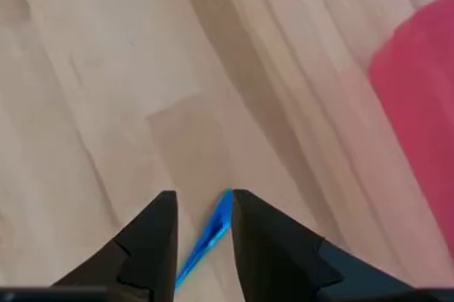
How far is the blue fork at <207, 241> from the end effector fingertips?
Answer:
17.3 centimetres
